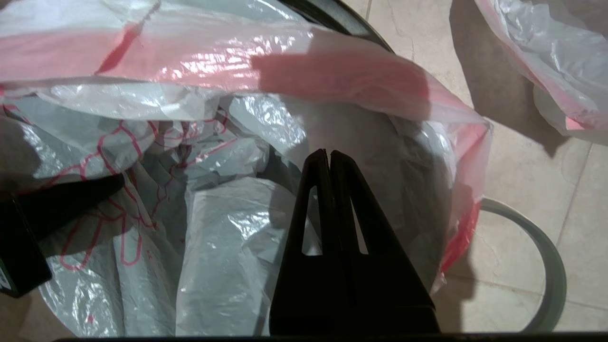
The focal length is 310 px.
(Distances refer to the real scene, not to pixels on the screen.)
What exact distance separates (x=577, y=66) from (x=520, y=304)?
32.2 cm

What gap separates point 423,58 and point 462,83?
5.8 cm

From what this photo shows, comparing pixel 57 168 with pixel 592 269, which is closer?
pixel 57 168

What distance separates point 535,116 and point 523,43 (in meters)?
0.134

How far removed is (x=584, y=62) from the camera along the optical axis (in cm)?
25.9

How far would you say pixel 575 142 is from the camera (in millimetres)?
379

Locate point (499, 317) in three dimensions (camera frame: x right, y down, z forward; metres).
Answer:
(0.271, 0.206, 0.427)

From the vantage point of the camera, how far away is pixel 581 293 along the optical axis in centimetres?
40.2

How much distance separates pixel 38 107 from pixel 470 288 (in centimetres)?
50.1

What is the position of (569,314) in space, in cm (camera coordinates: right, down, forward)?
(35.4, 19.4, 40.9)

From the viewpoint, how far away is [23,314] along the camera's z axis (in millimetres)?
612

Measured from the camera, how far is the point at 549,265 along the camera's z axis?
40.2 centimetres

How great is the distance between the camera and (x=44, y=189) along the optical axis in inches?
6.96

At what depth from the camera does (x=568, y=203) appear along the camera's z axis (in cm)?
38.7

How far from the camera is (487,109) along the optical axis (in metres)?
0.384

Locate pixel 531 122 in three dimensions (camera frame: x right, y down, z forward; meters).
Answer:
(0.281, -0.061, 0.380)

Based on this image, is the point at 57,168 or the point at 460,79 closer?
the point at 57,168

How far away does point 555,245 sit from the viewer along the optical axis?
1.304 ft

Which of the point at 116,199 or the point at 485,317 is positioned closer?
the point at 116,199

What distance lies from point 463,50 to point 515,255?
0.277 metres

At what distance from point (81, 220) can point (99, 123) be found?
68 millimetres
